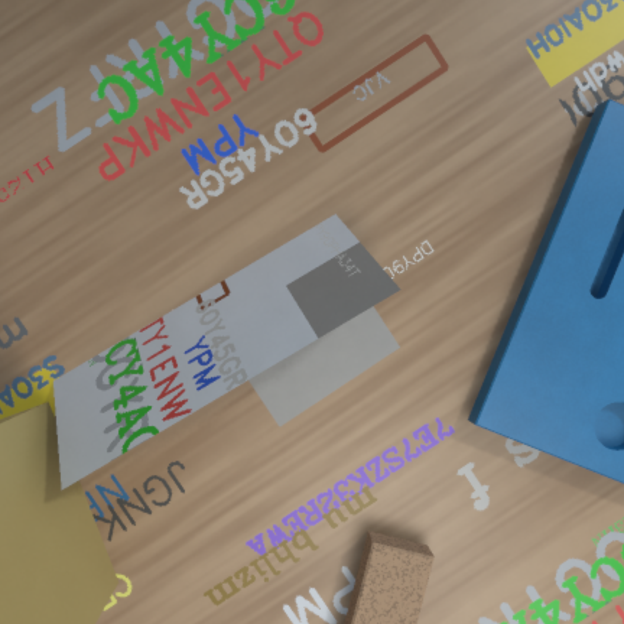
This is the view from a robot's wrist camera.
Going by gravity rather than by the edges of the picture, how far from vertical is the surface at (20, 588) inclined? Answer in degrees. about 0°
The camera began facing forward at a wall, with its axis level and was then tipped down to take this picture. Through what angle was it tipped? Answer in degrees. about 87°
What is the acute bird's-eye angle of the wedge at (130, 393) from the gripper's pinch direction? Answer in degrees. about 31°
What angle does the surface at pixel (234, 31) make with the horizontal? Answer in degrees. about 0°
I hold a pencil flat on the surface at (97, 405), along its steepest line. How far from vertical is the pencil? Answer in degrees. about 34°
